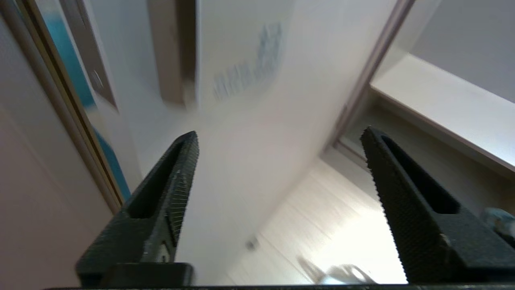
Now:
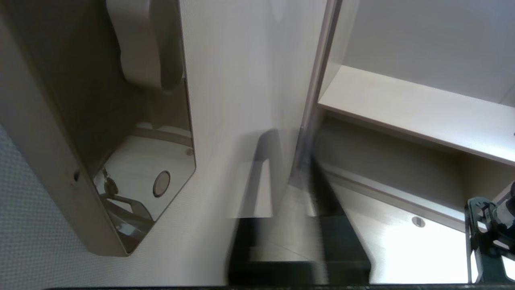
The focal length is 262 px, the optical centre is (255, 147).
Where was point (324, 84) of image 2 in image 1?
[382, 68]
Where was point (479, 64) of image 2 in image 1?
out of view
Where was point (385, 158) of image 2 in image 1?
[425, 160]
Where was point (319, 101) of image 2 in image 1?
[372, 84]
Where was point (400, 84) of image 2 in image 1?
[466, 88]
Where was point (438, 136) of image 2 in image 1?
[487, 149]
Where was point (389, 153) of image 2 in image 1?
[431, 157]
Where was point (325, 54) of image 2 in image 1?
[391, 36]
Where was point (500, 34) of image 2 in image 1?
out of view
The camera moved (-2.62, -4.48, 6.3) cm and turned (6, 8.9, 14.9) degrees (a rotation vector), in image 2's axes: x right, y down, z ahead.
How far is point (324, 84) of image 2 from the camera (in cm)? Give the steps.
In image 1: (382, 68)
Lens distortion: small
Without the rotation = (382, 68) rotated by (-6, -8.9, -14.9) degrees = (314, 78)
Shift in x = 314 - 324 = -10 px
Pixels from centre = 314 - 255 = 59 px
Depth = (focal length · move right - pixels from centre · move ahead) / shift = (262 · (-2.62) - 59 · 6.3) / (-10) = (-686.44 - 371.7) / (-10) = -1058.14 / (-10) = 105.8 cm
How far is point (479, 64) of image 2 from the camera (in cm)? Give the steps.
In image 1: out of view, so can't triangulate
Depth ≈ 113.8 cm
